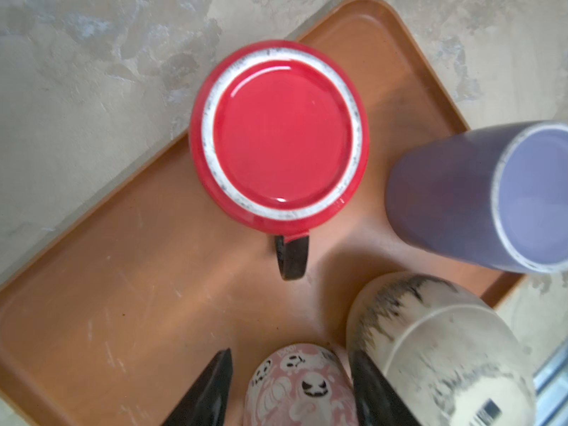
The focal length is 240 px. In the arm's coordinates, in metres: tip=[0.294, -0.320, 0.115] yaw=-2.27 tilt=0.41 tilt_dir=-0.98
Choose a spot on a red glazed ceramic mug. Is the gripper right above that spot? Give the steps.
Red glazed ceramic mug: at (280, 138)
Spot straight below the gripper: (275, 264)
Error right in the image ≈ -0.001 m
Error up in the image ≈ 0.077 m
Image right, in the arm's axes = (cos(yaw), sin(yaw)) = (cos(-2.27), sin(-2.27)) = (-0.644, -0.765)
Image up, in the arm's axes = (-sin(yaw), cos(yaw)) = (0.765, -0.644)
Move = error right · image right + error up · image up = -0.001 · (-0.644, -0.765) + 0.077 · (0.765, -0.644) = (0.060, -0.049) m
New position = tip + move = (0.294, -0.320) + (0.060, -0.049) = (0.354, -0.369) m
Length of the move = √(0.060² + (-0.049)²) = 0.077 m
Lined up (within 0.02 m)? 0.077 ≥ 0.02, so no
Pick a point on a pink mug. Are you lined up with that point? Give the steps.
Pink mug: at (299, 392)
Spot straight below the gripper: (275, 264)
Error right in the image ≈ 0.012 m
Error up in the image ≈ -0.061 m
Image right, in the arm's axes = (cos(yaw), sin(yaw)) = (cos(-2.27), sin(-2.27)) = (-0.644, -0.765)
Image up, in the arm's axes = (-sin(yaw), cos(yaw)) = (0.765, -0.644)
Move = error right · image right + error up · image up = 0.012 · (-0.644, -0.765) + (-0.061) · (0.765, -0.644) = (-0.054, 0.030) m
New position = tip + move = (0.294, -0.320) + (-0.054, 0.030) = (0.240, -0.290) m
Length of the move = √((-0.054)² + 0.030²) = 0.062 m
Lined up (within 0.02 m)? 0.062 ≥ 0.02, so no
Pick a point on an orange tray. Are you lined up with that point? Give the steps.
Orange tray: at (157, 286)
Spot straight below the gripper: (275, 264)
Error right in the image ≈ -0.087 m
Error up in the image ≈ -0.012 m
Image right, in the arm's axes = (cos(yaw), sin(yaw)) = (cos(-2.27), sin(-2.27)) = (-0.644, -0.765)
Image up, in the arm's axes = (-sin(yaw), cos(yaw)) = (0.765, -0.644)
Move = error right · image right + error up · image up = -0.087 · (-0.644, -0.765) + (-0.012) · (0.765, -0.644) = (0.047, 0.074) m
New position = tip + move = (0.294, -0.320) + (0.047, 0.074) = (0.341, -0.246) m
Length of the move = √(0.047² + 0.074²) = 0.088 m
Lined up (within 0.02 m)? 0.088 ≥ 0.02, so no
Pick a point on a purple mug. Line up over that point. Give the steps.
Purple mug: at (498, 198)
Spot straight below the gripper: (275, 264)
Error right in the image ≈ 0.108 m
Error up in the image ≈ 0.052 m
Image right, in the arm's axes = (cos(yaw), sin(yaw)) = (cos(-2.27), sin(-2.27)) = (-0.644, -0.765)
Image up, in the arm's axes = (-sin(yaw), cos(yaw)) = (0.765, -0.644)
Move = error right · image right + error up · image up = 0.108 · (-0.644, -0.765) + 0.052 · (0.765, -0.644) = (-0.030, -0.116) m
New position = tip + move = (0.294, -0.320) + (-0.030, -0.116) = (0.264, -0.436) m
Length of the move = √((-0.030)² + (-0.116)²) = 0.120 m
Lined up before the move (within 0.02 m)? 0.120 ≥ 0.02, so no
